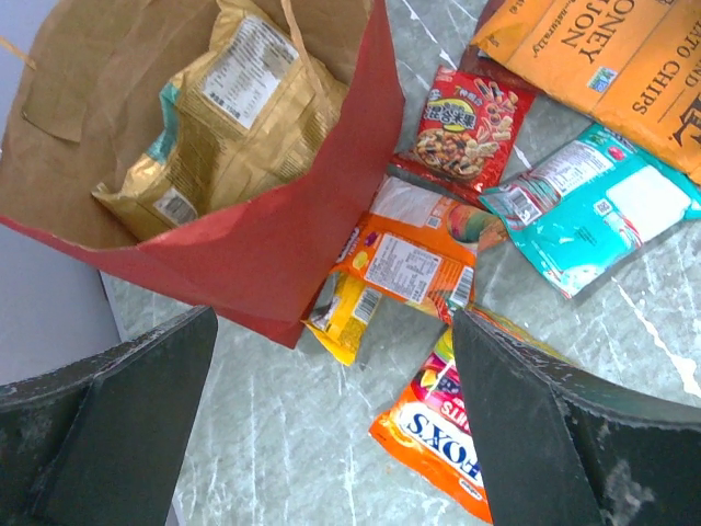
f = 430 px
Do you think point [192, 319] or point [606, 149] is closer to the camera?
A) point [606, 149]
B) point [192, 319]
B
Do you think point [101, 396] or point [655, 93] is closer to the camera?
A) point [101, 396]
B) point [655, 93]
A
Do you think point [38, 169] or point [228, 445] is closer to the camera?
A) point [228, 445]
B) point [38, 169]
B
